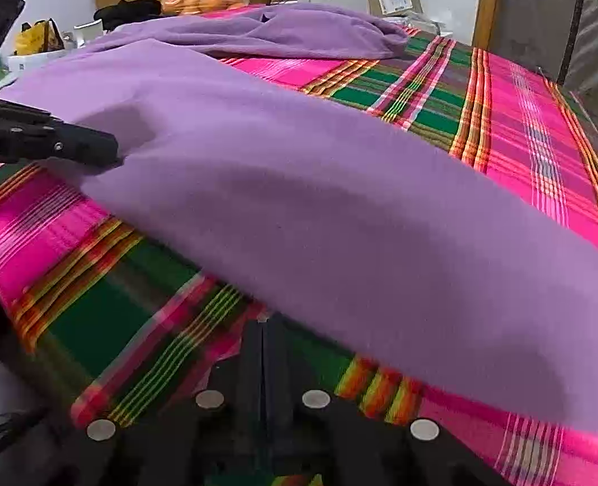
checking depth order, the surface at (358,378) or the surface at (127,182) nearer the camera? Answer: The surface at (358,378)
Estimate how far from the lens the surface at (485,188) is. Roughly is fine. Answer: 197mm
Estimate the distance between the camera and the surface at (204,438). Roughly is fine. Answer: 70mm
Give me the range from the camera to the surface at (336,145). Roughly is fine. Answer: 214mm
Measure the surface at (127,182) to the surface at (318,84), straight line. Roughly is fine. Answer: 207mm
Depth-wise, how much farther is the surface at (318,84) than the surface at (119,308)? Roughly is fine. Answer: 176mm
